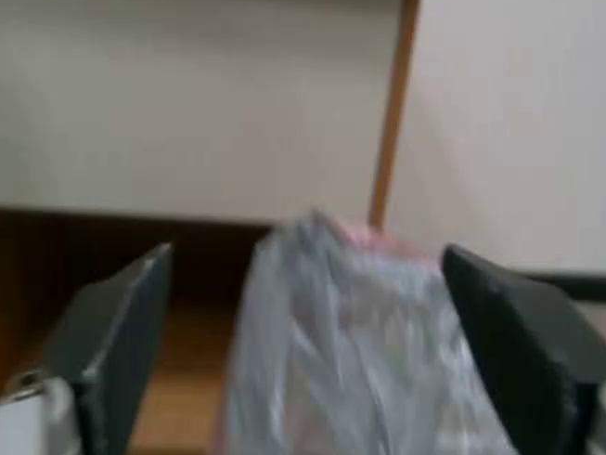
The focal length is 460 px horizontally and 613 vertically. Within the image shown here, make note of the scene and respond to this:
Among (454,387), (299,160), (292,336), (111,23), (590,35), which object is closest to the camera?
(292,336)

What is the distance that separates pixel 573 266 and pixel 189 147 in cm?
80.1

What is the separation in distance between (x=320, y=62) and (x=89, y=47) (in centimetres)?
15.9

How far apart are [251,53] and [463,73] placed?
0.48m

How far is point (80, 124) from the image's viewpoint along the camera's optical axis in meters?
0.32

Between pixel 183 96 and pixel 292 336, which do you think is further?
pixel 183 96

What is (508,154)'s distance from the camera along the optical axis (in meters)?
0.77

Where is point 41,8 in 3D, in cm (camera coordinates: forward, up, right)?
(28.9, 10.7, -17.1)

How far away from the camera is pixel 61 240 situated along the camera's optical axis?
2.061 ft

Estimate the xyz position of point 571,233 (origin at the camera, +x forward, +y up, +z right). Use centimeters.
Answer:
(84.7, -0.9, 47.5)

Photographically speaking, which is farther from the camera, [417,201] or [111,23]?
[417,201]

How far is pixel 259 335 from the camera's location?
0.670 ft

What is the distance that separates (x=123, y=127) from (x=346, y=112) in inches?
6.46

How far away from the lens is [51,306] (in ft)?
1.91

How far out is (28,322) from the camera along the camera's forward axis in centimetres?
53.7

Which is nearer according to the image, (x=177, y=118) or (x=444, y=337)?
(x=444, y=337)

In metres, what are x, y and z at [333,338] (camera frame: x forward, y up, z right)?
(0.224, -0.041, 0.015)

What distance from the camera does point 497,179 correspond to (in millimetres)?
786

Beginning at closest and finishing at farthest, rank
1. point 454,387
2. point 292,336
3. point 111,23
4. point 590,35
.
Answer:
point 292,336 → point 454,387 → point 111,23 → point 590,35

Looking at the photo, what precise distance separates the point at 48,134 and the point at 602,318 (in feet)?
3.13

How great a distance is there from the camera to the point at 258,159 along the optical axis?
0.35 meters

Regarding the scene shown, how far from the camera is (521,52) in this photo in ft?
2.34

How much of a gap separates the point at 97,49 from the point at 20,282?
0.32 m
